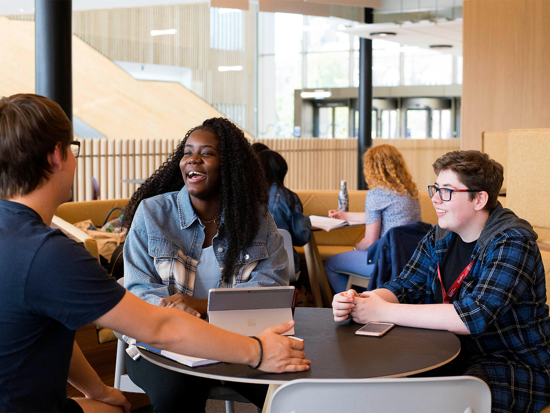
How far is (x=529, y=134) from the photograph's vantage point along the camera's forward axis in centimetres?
282

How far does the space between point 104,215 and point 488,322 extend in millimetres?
3601

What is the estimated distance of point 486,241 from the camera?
74.8 inches

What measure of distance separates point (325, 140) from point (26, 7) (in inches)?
245

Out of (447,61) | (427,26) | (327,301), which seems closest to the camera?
(327,301)

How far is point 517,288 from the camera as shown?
1790 millimetres

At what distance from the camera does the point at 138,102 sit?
1382cm

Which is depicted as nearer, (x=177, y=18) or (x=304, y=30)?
(x=177, y=18)

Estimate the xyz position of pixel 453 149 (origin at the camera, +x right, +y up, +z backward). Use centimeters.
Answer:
(405, 129, -1259)

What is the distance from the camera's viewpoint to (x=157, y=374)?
2009mm

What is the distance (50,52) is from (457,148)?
10.2 m

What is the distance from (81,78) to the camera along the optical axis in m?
12.7

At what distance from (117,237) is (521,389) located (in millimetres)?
2625

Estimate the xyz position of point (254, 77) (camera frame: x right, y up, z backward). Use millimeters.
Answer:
(-581, 3731, -16093)

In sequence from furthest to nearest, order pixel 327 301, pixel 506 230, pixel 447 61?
pixel 447 61, pixel 327 301, pixel 506 230

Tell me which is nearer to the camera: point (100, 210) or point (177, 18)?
point (100, 210)

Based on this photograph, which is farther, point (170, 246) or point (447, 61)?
point (447, 61)

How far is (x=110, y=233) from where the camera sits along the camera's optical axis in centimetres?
367

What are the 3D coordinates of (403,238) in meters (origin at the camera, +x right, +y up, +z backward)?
(0.83, -0.21, -3.60)

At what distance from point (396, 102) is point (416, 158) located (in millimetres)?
5981

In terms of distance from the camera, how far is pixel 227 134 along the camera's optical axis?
235 cm

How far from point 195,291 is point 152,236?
28 centimetres

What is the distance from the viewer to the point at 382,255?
12.0 ft
